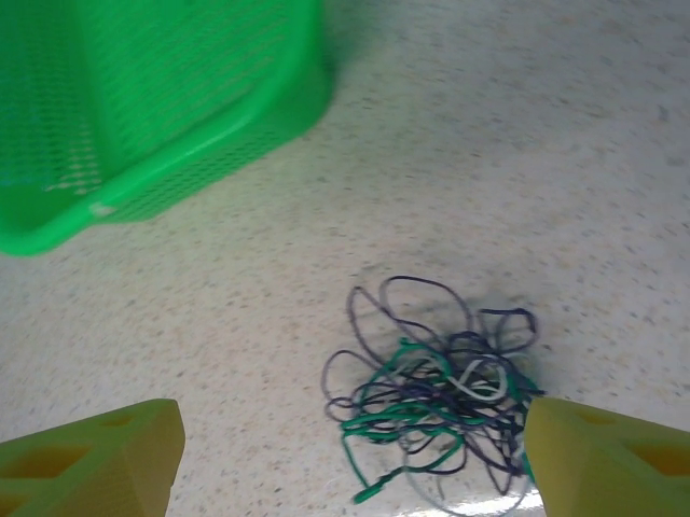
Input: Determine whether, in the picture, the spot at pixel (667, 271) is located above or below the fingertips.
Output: In the picture, the spot at pixel (667, 271) is above the fingertips.
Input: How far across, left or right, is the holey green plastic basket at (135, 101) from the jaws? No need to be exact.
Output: The sideways correction needed to align the end effector with the holey green plastic basket at (135, 101) is 0.18 meters left.
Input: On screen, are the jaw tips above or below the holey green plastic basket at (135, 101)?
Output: The jaw tips appear below the holey green plastic basket at (135, 101) in the picture.
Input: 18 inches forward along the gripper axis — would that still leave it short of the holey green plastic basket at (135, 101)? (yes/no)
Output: no
